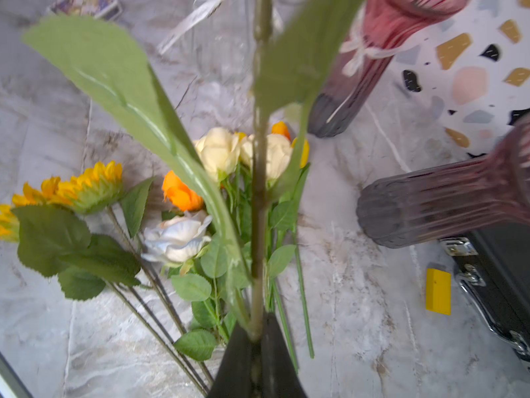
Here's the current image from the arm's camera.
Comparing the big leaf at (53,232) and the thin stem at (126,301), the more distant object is the thin stem.
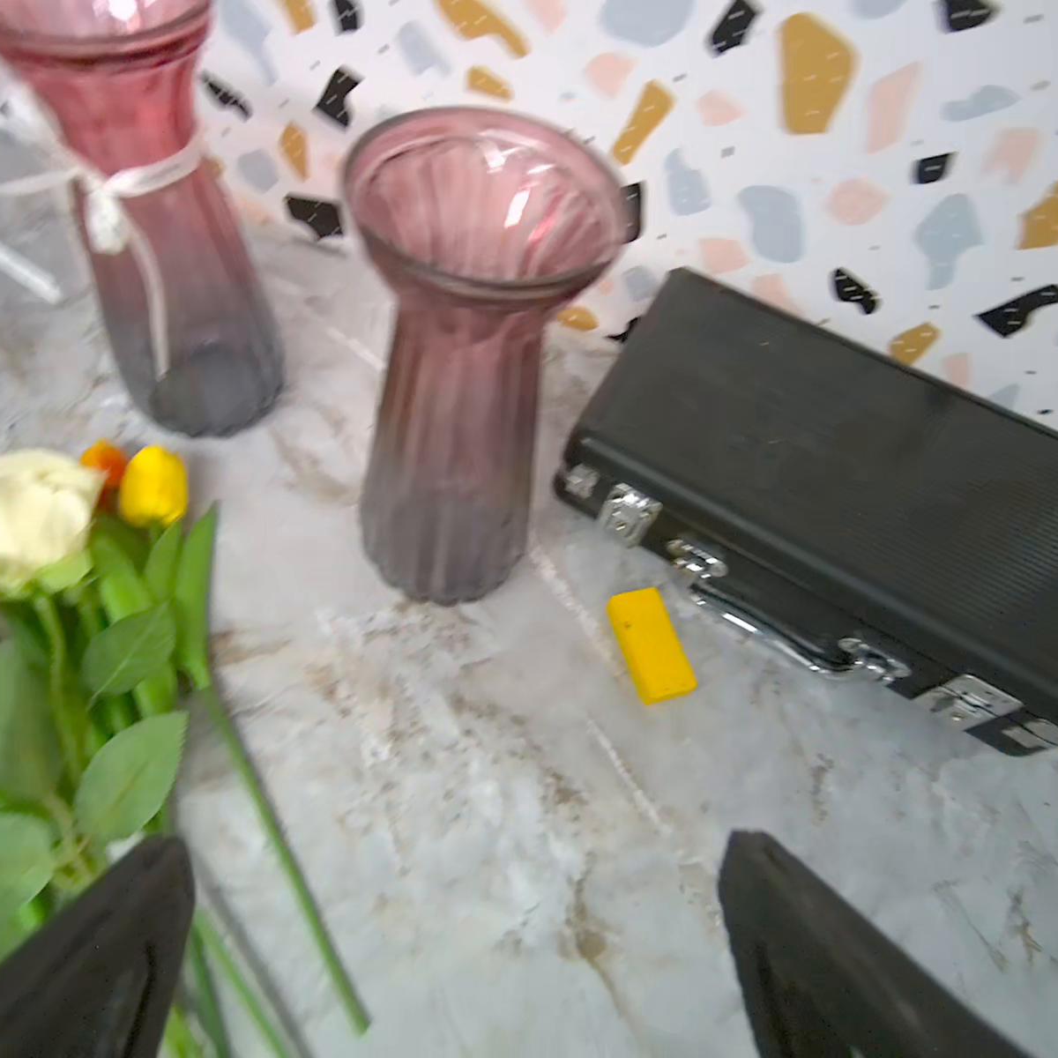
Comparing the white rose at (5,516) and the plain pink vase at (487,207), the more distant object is the white rose.
